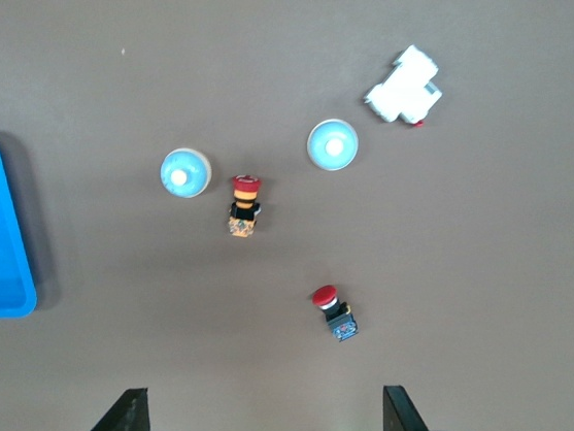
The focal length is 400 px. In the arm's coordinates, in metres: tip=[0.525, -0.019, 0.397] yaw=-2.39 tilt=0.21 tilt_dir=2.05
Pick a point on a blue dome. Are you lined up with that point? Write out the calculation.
Blue dome: at (332, 139)
Where the gripper would land: (297, 200)
Offset right in the image ≈ 0.044 m
Offset up in the image ≈ 0.082 m
Image right, in the arm's axes = (cos(yaw), sin(yaw)) = (cos(-2.39), sin(-2.39)) = (-0.731, -0.683)
Image up, in the arm's axes = (-sin(yaw), cos(yaw)) = (0.683, -0.731)
Move = offset right * image right + offset up * image up = 0.044 * (-0.731, -0.683) + 0.082 * (0.683, -0.731) = (0.024, -0.090) m
Target = tip + move = (0.525, -0.019) + (0.024, -0.090) = (0.549, -0.109) m
Length of the move = sqrt(0.024^2 + (-0.090)^2) = 0.093 m
Lined up (within 0.02 m)? 0.093 >= 0.02, so no
